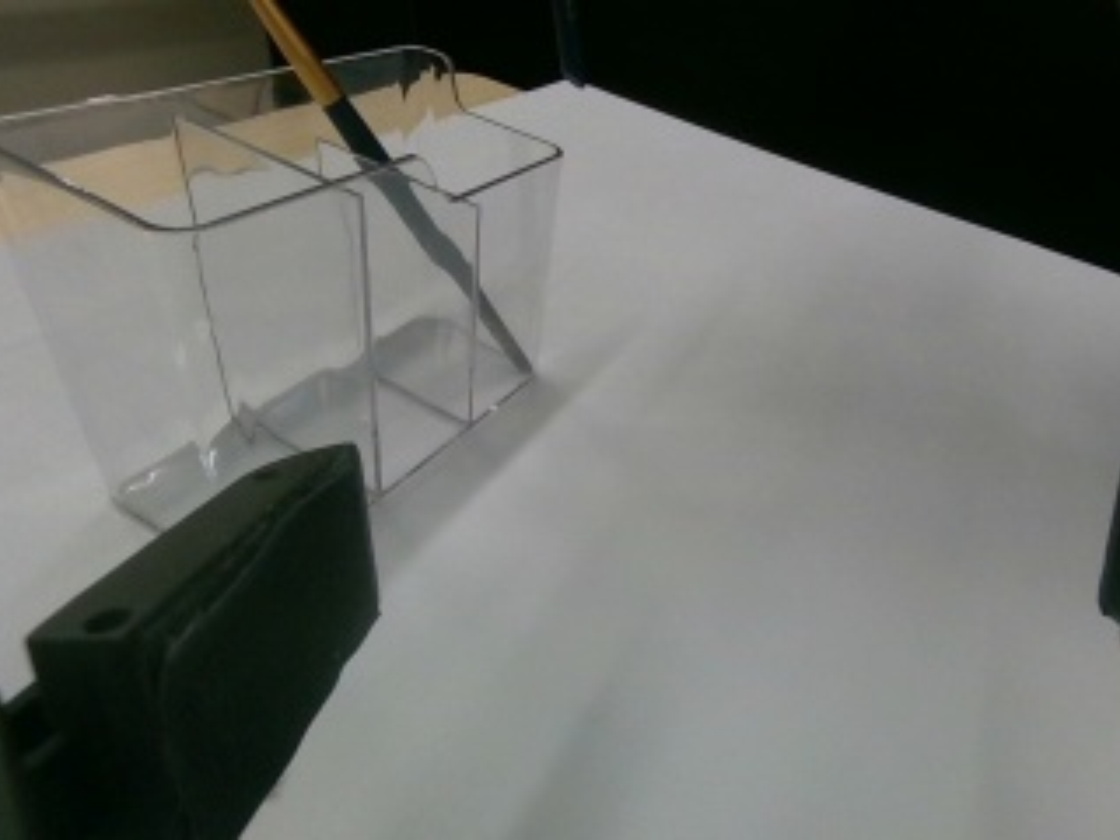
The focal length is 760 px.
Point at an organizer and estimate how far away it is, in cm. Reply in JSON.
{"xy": [281, 288], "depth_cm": 15.5}
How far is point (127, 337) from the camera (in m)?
0.152
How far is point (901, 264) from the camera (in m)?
0.417
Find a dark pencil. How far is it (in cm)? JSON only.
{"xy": [323, 89], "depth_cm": 20.3}
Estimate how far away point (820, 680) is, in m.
0.204
